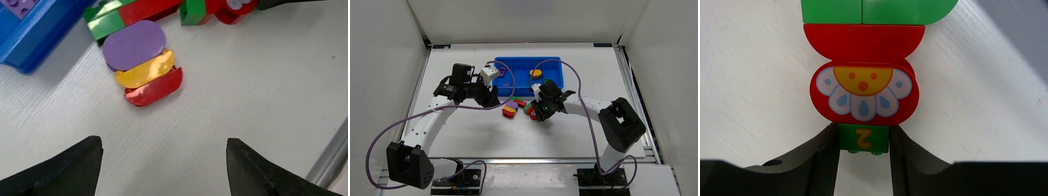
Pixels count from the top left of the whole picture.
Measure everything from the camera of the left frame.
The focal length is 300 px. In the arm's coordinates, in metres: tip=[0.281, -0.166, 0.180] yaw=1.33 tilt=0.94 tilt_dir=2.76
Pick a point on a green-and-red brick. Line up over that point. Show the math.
Green-and-red brick: at (134, 10)
Where the gripper would land: (140, 133)
Gap right in the image ≈ -0.008 m
Gap up in the image ≈ 0.122 m
Image right, in the arm's axes = (cos(yaw), sin(yaw)) = (cos(1.33), sin(1.33)) = (0.238, 0.971)
Image up, in the arm's axes = (-sin(yaw), cos(yaw)) = (-0.971, 0.238)
Move = gap right · image right + gap up · image up = -0.008 · (0.238, 0.971) + 0.122 · (-0.971, 0.238) = (-0.120, 0.021) m
Target = tip + move = (0.281, -0.166) + (-0.120, 0.021) = (0.161, -0.145) m
Distance to move = √((-0.120)² + 0.021²) = 0.122 m
Lined up to begin with (within 0.02 m)? 0.122 ≥ 0.02, so no
